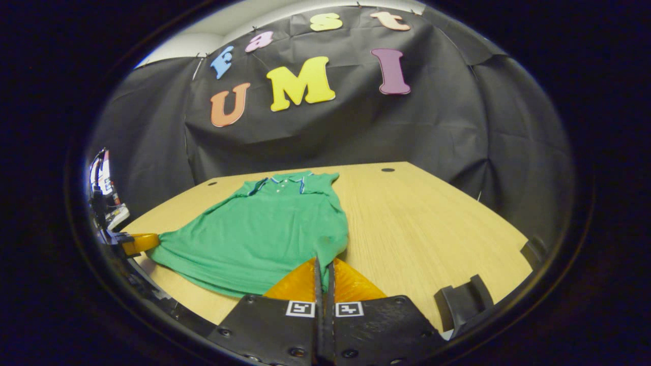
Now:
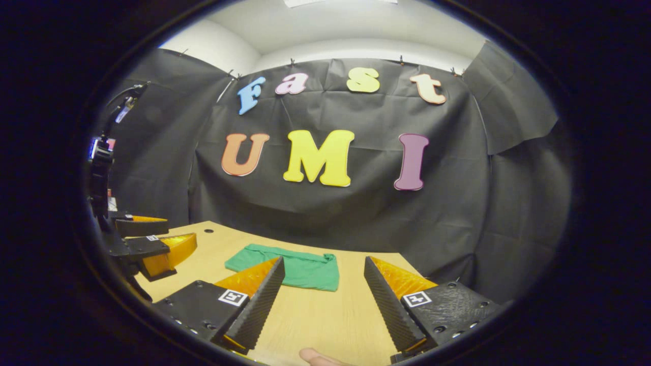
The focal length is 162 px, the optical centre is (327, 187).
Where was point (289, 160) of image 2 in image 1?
[272, 94]
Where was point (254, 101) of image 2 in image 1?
[228, 64]
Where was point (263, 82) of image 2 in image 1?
[232, 49]
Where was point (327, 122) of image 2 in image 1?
[300, 56]
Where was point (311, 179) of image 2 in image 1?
[297, 102]
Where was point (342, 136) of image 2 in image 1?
[317, 61]
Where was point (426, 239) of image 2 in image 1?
[431, 143]
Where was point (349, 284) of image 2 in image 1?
[355, 185]
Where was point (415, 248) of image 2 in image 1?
[423, 154]
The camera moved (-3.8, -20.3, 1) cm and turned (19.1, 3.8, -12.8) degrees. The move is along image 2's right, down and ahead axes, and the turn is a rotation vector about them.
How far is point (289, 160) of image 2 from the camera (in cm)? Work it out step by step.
Match in image 1: (272, 94)
Lens distortion: too large to triangulate
Estimated depth: about 82.8 cm
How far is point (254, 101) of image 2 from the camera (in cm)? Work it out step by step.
Match in image 1: (228, 64)
Lens distortion: too large to triangulate
Estimated depth: about 86.8 cm
